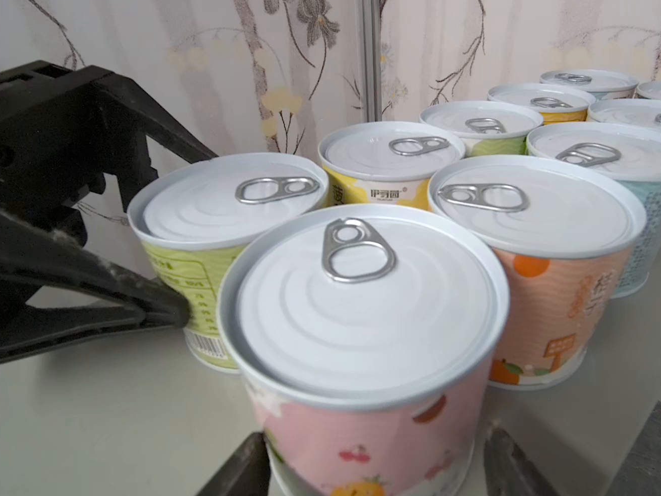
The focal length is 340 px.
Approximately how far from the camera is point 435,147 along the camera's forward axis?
17.4cm

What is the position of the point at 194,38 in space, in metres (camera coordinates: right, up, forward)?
(-0.225, 0.334, 0.629)

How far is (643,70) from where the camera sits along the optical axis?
1.292 feet

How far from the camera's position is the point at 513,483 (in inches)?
2.74

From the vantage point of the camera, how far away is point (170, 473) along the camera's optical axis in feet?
0.396

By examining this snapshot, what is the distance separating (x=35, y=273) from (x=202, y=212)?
5.1 cm

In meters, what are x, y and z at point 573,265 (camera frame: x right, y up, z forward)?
(0.072, -0.005, 0.092)

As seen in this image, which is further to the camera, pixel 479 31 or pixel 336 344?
pixel 479 31

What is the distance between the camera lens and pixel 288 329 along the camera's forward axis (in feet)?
0.268

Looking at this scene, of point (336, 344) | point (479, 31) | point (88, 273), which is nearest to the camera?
point (336, 344)

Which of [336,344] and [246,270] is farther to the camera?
[246,270]

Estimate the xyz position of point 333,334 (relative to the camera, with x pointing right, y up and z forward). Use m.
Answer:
(0.001, -0.019, 0.079)

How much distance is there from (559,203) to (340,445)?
110 millimetres

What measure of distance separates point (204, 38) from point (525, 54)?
1.775ft

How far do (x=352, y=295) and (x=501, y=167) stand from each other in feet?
0.335

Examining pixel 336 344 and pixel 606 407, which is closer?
pixel 336 344

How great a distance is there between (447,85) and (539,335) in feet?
2.161

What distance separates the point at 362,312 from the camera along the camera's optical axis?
83 millimetres

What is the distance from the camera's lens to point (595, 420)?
109mm

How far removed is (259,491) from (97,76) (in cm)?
18.2

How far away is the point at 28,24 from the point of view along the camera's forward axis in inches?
21.01

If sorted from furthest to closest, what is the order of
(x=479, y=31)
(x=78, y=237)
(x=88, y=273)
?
(x=479, y=31) > (x=78, y=237) > (x=88, y=273)

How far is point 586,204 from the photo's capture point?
0.374ft
